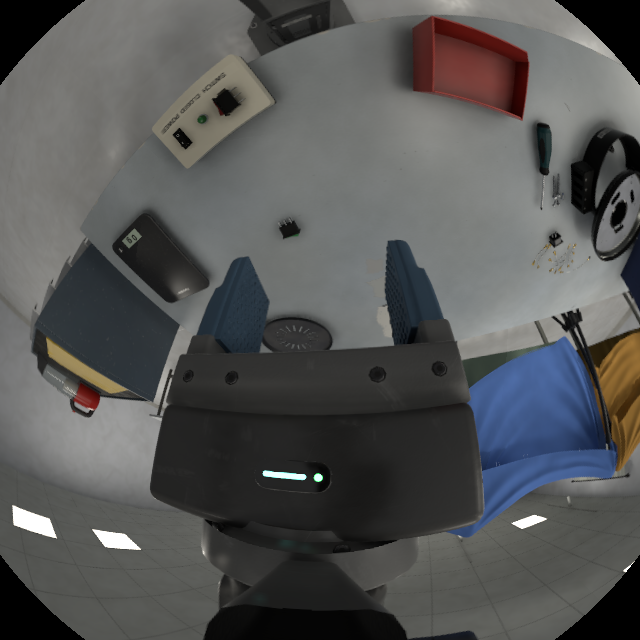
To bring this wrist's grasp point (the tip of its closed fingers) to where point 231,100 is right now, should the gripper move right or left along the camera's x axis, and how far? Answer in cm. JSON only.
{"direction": "left", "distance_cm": 10.2}

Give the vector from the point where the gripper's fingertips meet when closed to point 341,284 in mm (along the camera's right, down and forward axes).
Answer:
(44, -49, 364)

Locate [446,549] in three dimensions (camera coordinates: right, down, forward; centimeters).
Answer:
(239.5, 434.6, 255.3)

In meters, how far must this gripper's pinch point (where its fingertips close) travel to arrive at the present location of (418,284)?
0.057

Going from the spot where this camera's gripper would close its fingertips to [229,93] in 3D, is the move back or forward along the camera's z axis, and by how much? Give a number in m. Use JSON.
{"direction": "forward", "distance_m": 0.041}

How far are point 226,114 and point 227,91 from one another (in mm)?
31

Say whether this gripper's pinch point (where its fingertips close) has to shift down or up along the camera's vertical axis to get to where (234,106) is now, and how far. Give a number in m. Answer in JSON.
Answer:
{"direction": "up", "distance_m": 0.221}

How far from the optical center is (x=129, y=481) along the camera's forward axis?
3534 millimetres

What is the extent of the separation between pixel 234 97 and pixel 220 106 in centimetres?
1.9

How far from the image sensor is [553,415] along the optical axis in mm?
661

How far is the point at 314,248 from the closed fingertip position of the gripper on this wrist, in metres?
0.311

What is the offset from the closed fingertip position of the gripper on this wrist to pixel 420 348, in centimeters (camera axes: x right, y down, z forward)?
(2.8, 3.4, -6.4)

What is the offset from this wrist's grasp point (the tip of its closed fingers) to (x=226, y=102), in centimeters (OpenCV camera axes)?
(-10.8, -22.5, 5.0)

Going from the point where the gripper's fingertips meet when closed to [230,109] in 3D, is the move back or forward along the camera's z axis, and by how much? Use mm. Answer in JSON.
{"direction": "forward", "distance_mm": 58}

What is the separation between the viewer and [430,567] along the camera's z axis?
2000 millimetres

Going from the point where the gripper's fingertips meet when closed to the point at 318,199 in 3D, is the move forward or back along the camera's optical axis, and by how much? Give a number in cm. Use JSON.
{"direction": "forward", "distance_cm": 21.3}

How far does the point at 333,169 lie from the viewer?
300 mm

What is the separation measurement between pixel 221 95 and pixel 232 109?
2.4cm

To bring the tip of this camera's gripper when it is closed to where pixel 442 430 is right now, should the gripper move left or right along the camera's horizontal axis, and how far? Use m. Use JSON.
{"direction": "right", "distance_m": 0.029}

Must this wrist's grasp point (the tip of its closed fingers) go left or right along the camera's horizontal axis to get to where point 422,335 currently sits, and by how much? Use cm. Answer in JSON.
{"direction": "right", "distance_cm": 3.3}
